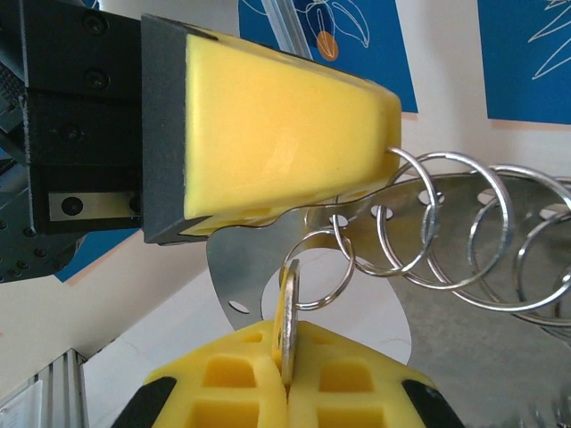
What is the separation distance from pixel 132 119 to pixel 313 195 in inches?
2.86

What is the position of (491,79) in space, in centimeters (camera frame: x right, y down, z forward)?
(28.2, -18.3, 47.3)

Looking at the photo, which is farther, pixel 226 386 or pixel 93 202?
pixel 93 202

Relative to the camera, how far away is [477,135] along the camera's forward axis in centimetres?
54.3

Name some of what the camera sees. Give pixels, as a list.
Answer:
- small ring (332, 268)
- pale-gold key (287, 312)
- plate (239, 272)

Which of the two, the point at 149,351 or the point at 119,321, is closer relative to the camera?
the point at 149,351

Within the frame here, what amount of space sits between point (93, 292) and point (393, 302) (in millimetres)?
563

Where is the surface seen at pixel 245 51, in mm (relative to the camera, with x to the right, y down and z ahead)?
(-7, -29, 62)

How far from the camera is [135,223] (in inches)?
4.82

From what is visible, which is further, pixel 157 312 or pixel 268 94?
pixel 157 312

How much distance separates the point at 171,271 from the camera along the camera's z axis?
758 millimetres

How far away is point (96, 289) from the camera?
0.686 metres

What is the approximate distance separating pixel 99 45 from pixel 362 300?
18.78 inches

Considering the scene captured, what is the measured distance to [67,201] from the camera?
0.109m

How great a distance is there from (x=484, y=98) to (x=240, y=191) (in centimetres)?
54.7

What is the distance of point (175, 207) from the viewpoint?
3.07 inches

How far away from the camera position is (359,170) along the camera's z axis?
0.200ft

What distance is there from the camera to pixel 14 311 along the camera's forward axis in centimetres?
62.2
